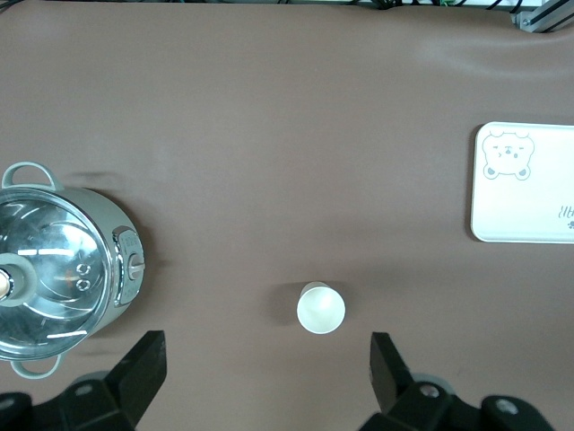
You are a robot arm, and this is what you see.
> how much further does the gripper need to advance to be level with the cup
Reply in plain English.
About 0.398 meters.
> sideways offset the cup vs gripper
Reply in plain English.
That's 0.059 meters right.
